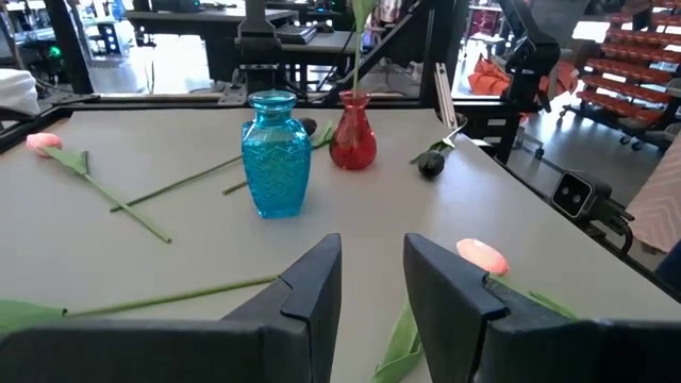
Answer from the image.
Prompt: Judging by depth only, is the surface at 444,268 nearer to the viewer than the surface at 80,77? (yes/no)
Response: Yes.

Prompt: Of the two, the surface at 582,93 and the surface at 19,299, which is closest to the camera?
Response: The surface at 19,299.

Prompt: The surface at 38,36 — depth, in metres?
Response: Around 3.43 m.

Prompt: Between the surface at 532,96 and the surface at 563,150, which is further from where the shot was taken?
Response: The surface at 563,150.

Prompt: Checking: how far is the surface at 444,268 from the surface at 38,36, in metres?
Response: Around 4.83 m.

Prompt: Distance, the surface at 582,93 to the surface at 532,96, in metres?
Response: Around 3.56 m.

